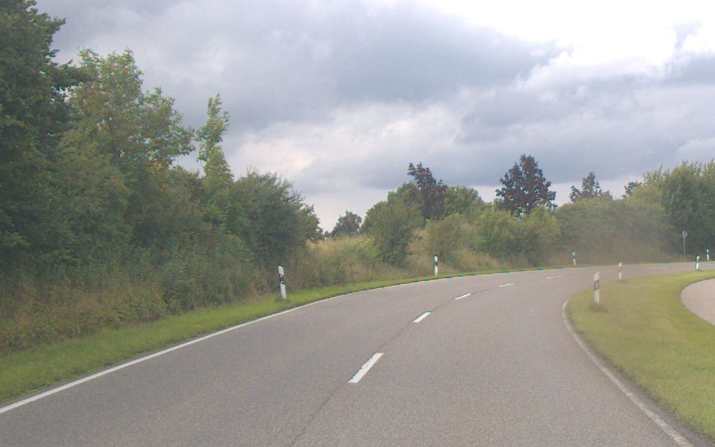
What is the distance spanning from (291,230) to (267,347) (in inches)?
812

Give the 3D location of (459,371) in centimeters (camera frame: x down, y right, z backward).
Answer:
(191, 137, -1524)

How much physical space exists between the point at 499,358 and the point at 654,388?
4.36m

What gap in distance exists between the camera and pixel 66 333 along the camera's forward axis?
21.1m

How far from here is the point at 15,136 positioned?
21412 millimetres

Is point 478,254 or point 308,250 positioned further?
point 478,254

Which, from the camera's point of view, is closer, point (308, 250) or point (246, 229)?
point (246, 229)

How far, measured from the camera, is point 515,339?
20.9 metres

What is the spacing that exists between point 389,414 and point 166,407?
2.31m

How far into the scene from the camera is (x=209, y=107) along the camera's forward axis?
39.8 m

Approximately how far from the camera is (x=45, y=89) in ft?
72.6

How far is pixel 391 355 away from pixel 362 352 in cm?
70

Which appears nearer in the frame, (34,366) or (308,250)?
(34,366)

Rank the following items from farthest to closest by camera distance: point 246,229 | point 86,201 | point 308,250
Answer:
point 308,250 → point 246,229 → point 86,201

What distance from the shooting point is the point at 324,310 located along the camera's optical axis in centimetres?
2995

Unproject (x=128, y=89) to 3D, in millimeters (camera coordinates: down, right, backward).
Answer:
(-3419, -6073, -31545)

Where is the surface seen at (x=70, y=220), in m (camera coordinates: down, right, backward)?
(-0.05, -5.91, -24.47)

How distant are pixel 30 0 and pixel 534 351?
11181mm

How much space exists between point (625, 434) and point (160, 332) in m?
13.4

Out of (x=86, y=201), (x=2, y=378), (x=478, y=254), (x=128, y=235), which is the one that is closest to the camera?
(x=2, y=378)

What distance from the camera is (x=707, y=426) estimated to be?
9.95 meters

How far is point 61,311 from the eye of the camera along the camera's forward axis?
23.0 m

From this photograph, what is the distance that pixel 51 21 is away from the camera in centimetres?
2110
